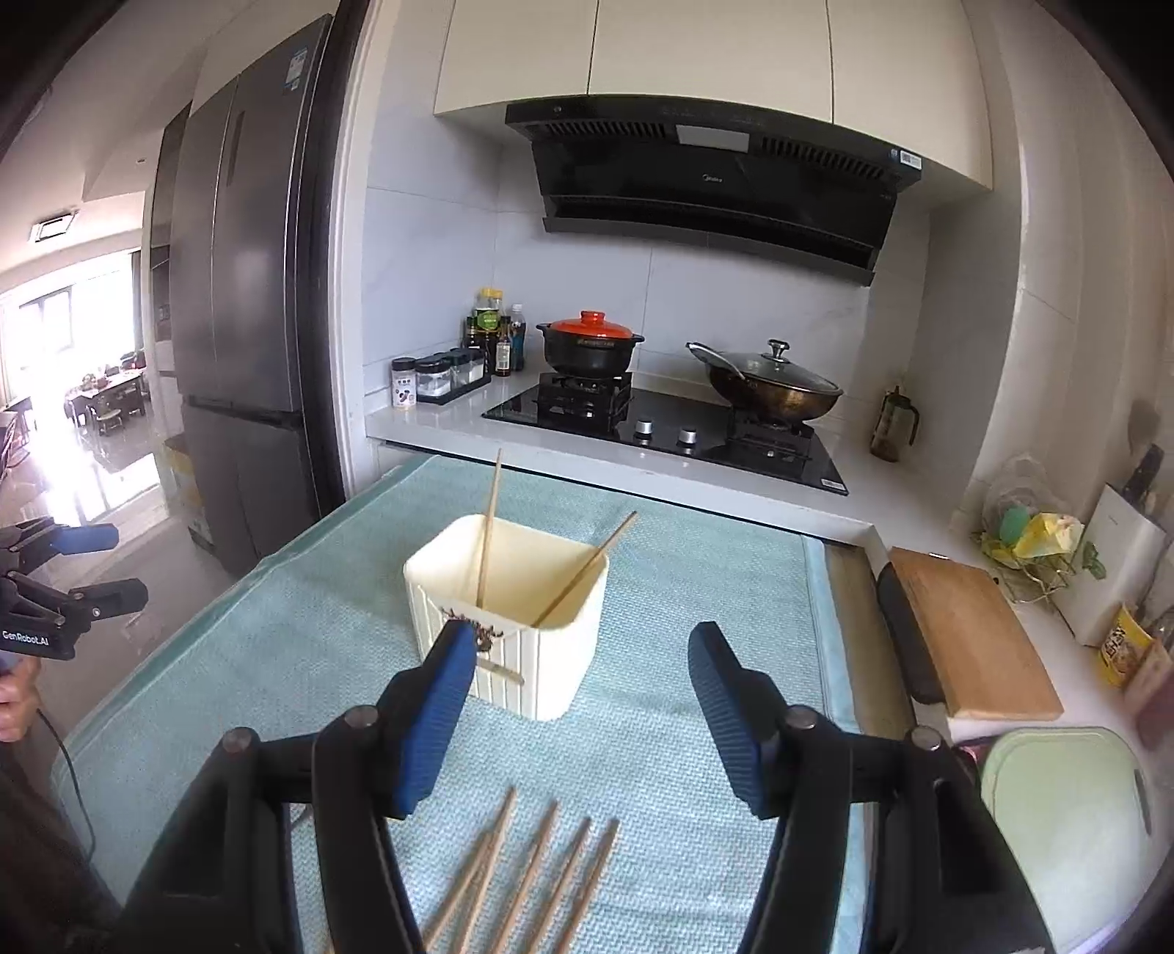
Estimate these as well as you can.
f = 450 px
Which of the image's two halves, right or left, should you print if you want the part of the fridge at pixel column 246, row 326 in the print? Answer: left
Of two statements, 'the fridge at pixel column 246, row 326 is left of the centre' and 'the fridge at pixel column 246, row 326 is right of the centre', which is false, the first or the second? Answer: the second
